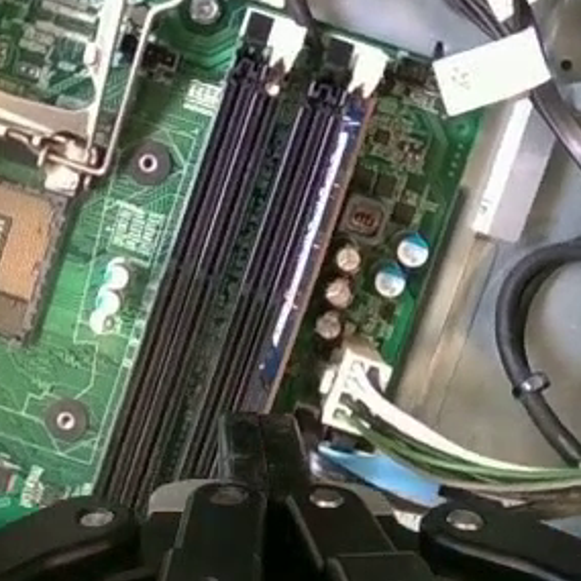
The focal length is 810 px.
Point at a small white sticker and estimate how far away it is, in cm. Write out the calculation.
Location: (498, 70)
Edge pixels: (441, 90), (543, 55)
Size in the image = sqrt((543 - 441)^2 + (90 - 55)^2) = 108 px
Real size: about 2.4 cm
Depth = focal length * real size / size in the image = 810 * 2.4 / 108 = 18.0 cm
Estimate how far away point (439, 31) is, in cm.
22.0
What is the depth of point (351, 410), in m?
0.19
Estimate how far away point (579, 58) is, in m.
0.21
